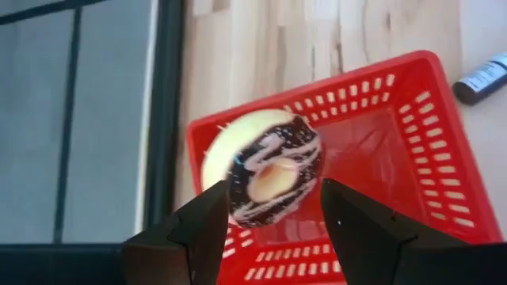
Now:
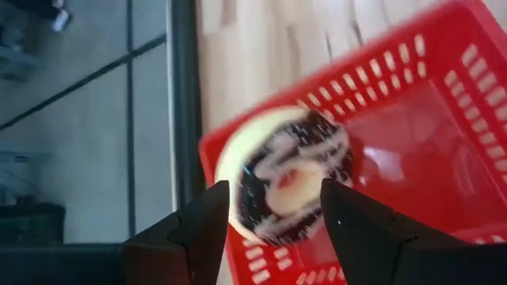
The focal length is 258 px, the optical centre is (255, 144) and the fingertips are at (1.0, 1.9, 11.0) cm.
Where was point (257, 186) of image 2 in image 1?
[244, 175]
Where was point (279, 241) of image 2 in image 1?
[250, 224]
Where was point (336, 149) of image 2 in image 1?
[311, 152]
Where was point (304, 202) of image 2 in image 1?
[276, 192]
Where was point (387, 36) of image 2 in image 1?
[369, 70]
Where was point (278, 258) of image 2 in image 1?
[242, 238]
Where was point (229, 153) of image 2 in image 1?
[220, 143]
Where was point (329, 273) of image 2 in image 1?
[285, 253]
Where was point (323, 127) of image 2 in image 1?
[305, 133]
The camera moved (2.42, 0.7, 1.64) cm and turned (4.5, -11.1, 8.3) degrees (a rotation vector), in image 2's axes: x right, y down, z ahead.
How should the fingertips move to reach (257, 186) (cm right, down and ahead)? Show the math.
Same point in image 1: (244, 175)
Lens distortion: small
Corrected for the turn = (244, 175) rotated by (-4.5, 11.1, -8.3) degrees = (301, 194)
Parallax in x = 301 - 257 = 44 px
Pixels from centre = 301 - 255 = 46 px
Depth = (focal length * move right - pixels from centre * move ahead) / parallax = (258 * 2.42 - 46 * 1.64) / 44 = (624.36 - 75.44) / 44 = 548.92 / 44 = 12.5 cm
Right of the camera = (x - centre x) * depth / focal length = (257 - 255) * 12.5 / 258 = 0.1 cm
Down from the camera = (y - centre y) * depth / focal length = (186 - 144) * 12.5 / 258 = 2.0 cm
Offset = (right, down, depth) - fingertips = (0.1, 2.0, 12.5) - (1.0, 1.9, 11.0) = (-0.9, 0.1, 1.5) cm
Would the fingertips close on that exact spot? maybe
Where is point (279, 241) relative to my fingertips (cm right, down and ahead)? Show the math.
Same point in image 1: (250, 224)
Lens distortion: small
Corrected for the turn = (250, 224) rotated by (-4.5, 11.1, -8.3) degrees = (315, 245)
Parallax in x = 315 - 279 = 36 px
Pixels from centre = 315 - 255 = 60 px
Depth = (focal length * move right - pixels from centre * move ahead) / parallax = (258 * 2.42 - 60 * 1.64) / 36 = (624.36 - 98.4) / 36 = 525.96 / 36 = 14.6 cm
Right of the camera = (x - centre x) * depth / focal length = (279 - 255) * 14.6 / 258 = 1.4 cm
Down from the camera = (y - centre y) * depth / focal length = (241 - 144) * 14.6 / 258 = 5.5 cm
Offset = (right, down, depth) - fingertips = (1.4, 5.5, 14.6) - (1.0, 1.9, 11.0) = (0.4, 3.6, 3.6) cm
Would the fingertips close on that exact spot? no
